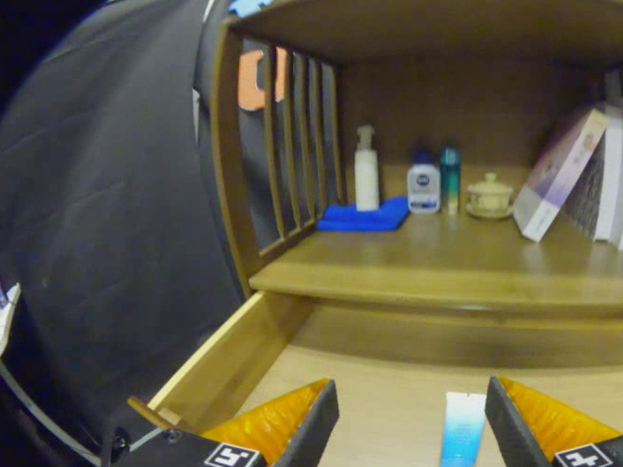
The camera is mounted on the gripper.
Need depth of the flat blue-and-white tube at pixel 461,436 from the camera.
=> around 0.185m
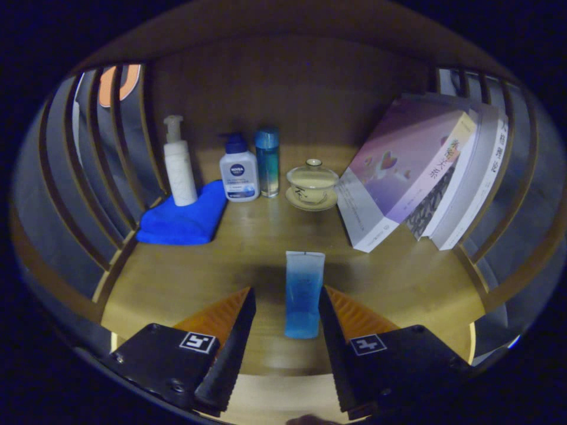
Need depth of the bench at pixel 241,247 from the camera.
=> around 0.243m
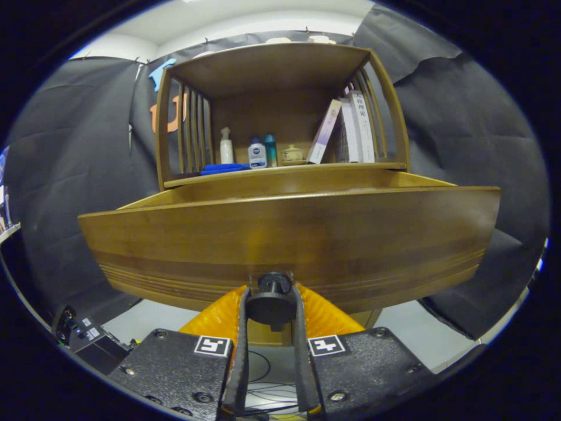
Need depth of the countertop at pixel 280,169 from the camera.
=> around 0.345m
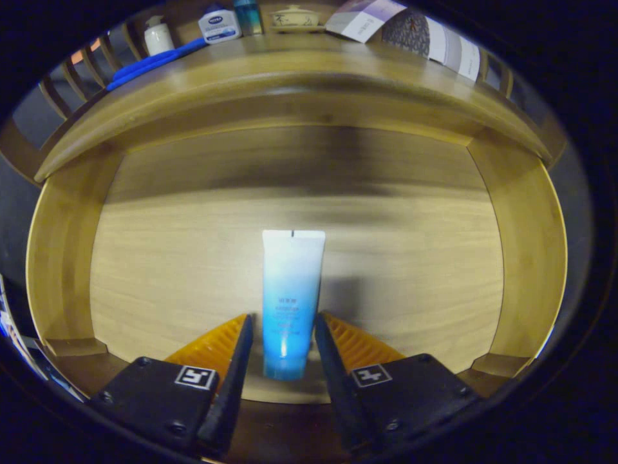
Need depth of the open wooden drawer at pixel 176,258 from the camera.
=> around 0.150m
